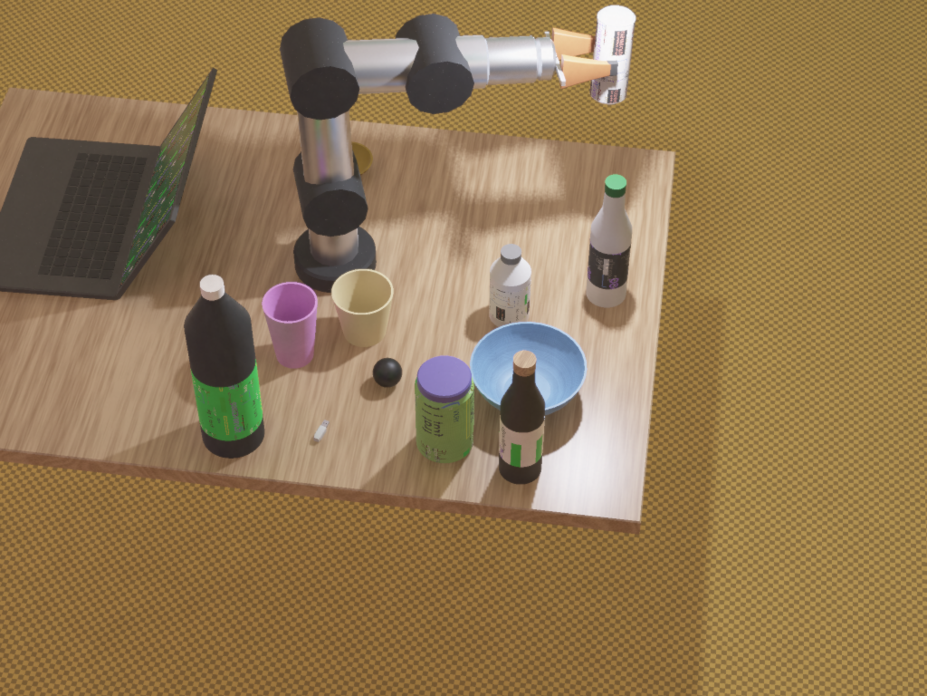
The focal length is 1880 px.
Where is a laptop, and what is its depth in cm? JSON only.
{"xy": [94, 208], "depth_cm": 291.4}
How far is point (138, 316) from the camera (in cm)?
278.6
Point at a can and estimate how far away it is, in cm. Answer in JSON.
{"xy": [613, 48], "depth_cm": 261.1}
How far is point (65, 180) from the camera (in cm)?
295.5
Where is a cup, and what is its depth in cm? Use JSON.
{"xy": [363, 305], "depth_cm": 277.3}
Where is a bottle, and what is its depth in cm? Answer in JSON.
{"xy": [510, 287], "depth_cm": 270.3}
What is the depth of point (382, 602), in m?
3.32
